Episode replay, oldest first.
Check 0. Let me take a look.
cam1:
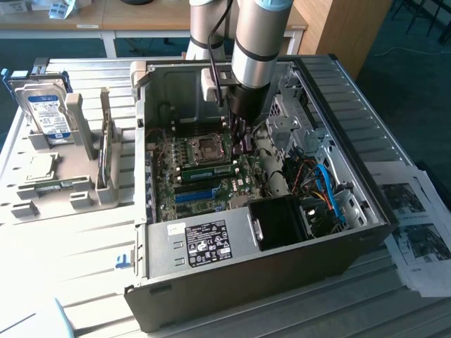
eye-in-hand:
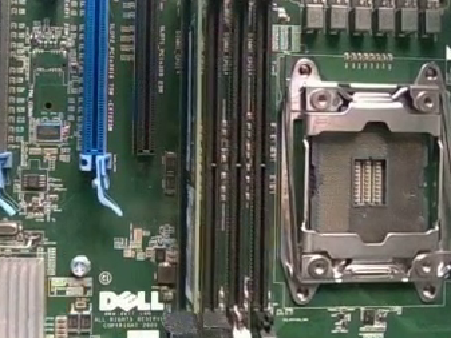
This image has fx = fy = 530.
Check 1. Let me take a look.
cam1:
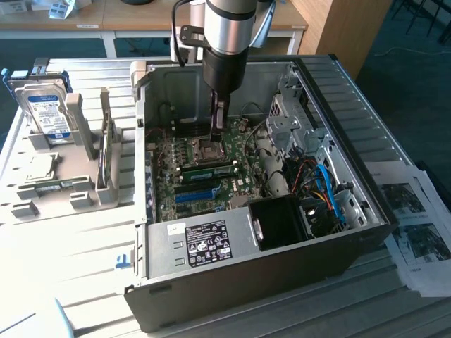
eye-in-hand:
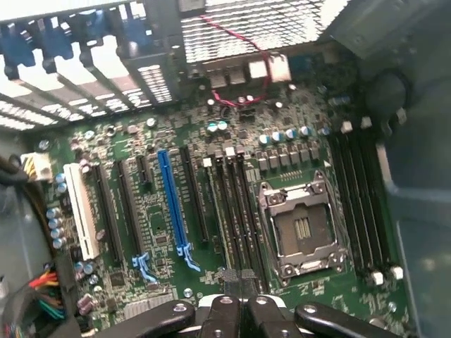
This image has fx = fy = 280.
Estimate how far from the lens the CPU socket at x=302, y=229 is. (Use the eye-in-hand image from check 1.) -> 0.272 m
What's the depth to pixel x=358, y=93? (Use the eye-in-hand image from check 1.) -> 0.280 m
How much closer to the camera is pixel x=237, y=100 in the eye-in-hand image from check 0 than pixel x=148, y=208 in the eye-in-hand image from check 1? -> 0.041 m
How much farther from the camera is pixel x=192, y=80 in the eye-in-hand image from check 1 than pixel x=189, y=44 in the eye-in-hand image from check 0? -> 0.046 m
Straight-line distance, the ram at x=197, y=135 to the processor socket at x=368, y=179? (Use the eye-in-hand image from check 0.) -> 0.077 m
